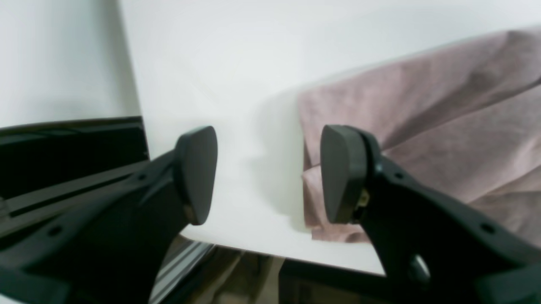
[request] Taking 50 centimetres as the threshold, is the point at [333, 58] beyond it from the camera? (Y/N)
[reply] N
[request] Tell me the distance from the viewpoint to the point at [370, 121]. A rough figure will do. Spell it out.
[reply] Eighteen centimetres
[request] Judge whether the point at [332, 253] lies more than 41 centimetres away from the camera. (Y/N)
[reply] N
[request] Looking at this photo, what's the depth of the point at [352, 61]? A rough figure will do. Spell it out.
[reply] Eighteen centimetres
